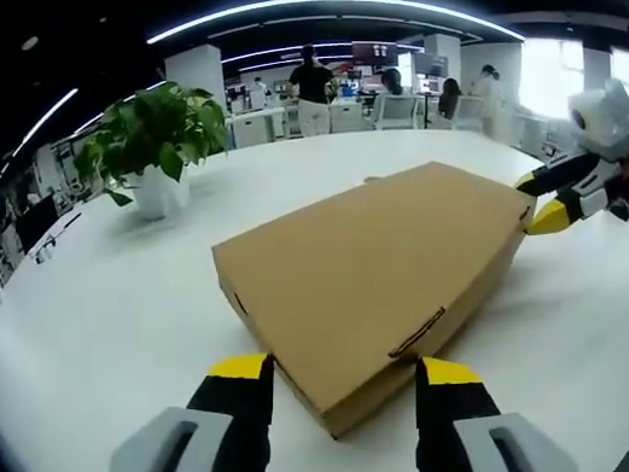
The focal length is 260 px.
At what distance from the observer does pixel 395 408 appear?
148mm

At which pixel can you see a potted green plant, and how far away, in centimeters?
(153, 149), 39.9 centimeters

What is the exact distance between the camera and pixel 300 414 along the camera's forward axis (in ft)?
0.514

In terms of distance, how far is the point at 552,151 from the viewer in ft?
8.363

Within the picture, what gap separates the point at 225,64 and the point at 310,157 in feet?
20.855

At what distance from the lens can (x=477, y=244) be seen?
0.145 meters

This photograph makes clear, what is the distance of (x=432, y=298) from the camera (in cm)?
11.5

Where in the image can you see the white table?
[92, 313]

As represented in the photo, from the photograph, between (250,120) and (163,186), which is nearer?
(163,186)

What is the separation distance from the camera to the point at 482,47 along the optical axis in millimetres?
3520

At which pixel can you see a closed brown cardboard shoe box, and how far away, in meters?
(371,263), 0.144 meters

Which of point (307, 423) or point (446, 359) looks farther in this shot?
point (446, 359)

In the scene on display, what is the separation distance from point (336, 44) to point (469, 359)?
6.674 m

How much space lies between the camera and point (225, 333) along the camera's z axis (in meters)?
0.232

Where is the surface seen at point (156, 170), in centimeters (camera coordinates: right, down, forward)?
(-33.1, -13.4, 44.2)

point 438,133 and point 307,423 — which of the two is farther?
point 438,133

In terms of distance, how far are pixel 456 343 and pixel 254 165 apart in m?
0.691

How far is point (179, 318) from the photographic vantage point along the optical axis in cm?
25.4

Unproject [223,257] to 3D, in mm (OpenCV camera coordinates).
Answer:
(-63, 15, 169)

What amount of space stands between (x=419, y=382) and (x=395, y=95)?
256.3 centimetres
